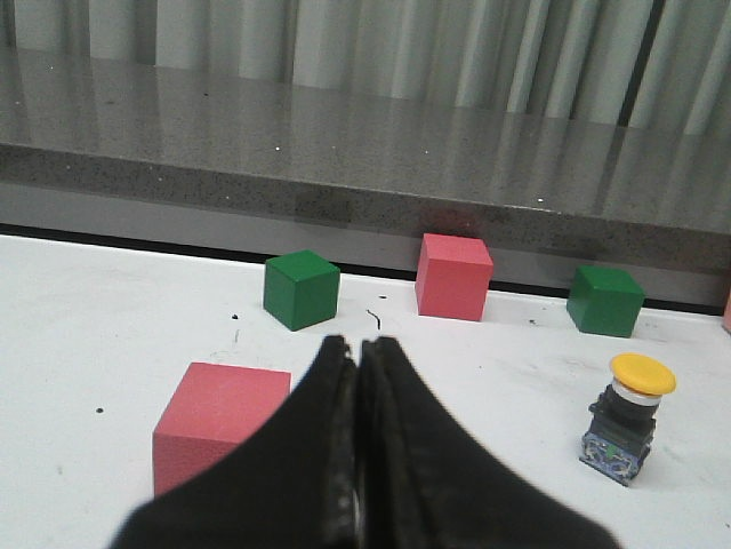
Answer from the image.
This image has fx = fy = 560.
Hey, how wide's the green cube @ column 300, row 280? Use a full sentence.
The physical width of the green cube @ column 300, row 280 comes out to 6.4 centimetres.
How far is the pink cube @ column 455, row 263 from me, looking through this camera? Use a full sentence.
The distance between the lens and the pink cube @ column 455, row 263 is 50.4 centimetres.
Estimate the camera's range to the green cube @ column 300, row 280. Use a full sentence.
Looking through the camera, the green cube @ column 300, row 280 is about 46.0 centimetres away.
